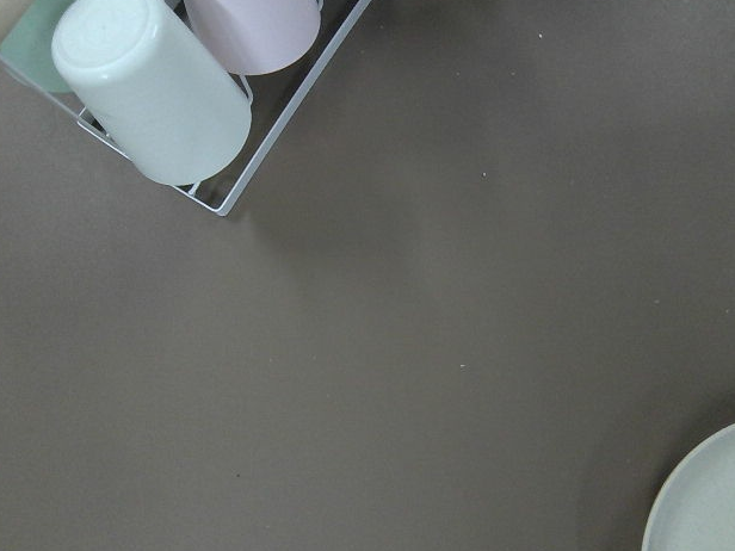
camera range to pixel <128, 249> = 40 centimeters
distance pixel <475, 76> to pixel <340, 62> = 10 centimeters
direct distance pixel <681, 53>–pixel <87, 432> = 49 centimeters
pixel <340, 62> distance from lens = 41 centimeters
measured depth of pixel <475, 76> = 40 centimeters
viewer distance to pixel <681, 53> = 39 centimeters
